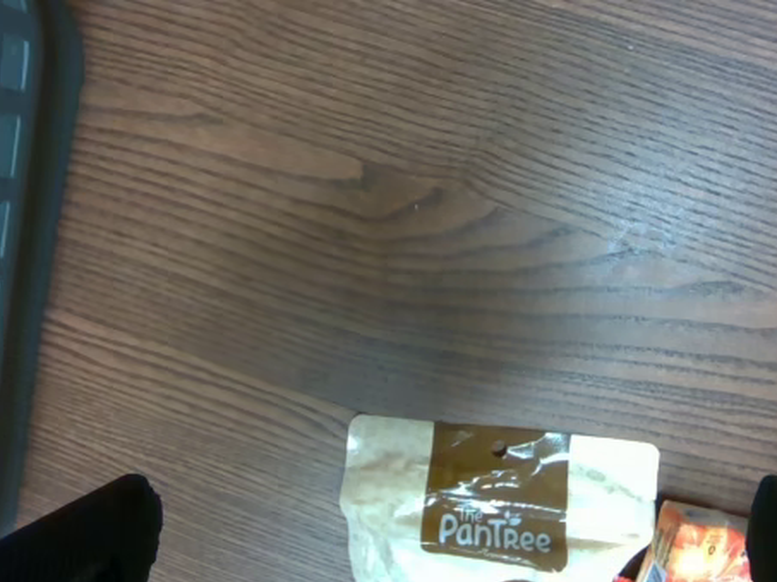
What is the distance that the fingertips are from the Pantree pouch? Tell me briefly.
The gap is 19.0 cm.
